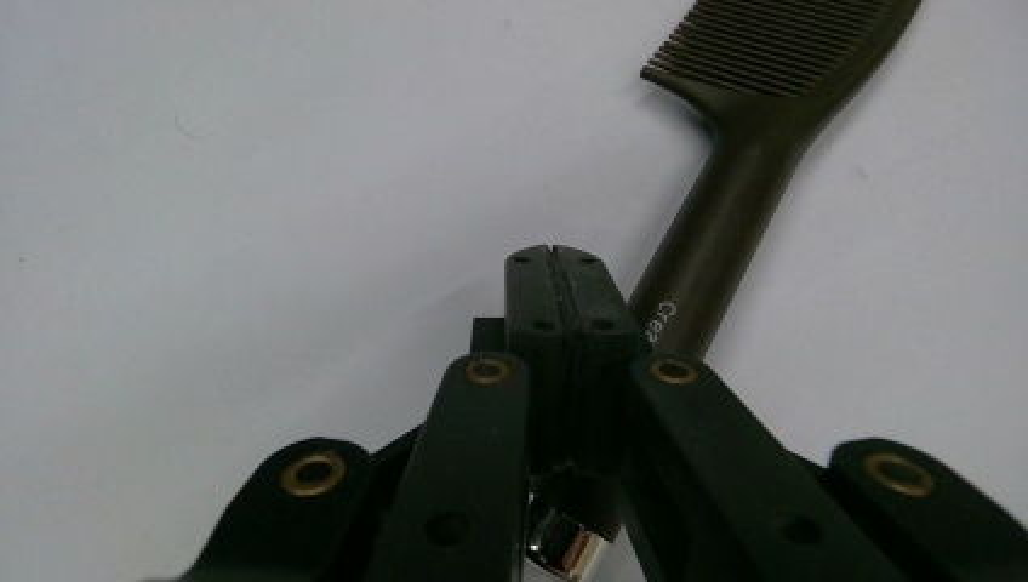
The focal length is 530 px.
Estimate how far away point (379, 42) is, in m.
0.159
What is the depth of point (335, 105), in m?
0.152
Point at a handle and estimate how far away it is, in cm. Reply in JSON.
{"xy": [694, 272], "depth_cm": 10.2}
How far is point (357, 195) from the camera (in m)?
0.141
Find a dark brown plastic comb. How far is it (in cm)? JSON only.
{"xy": [769, 61], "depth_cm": 13.3}
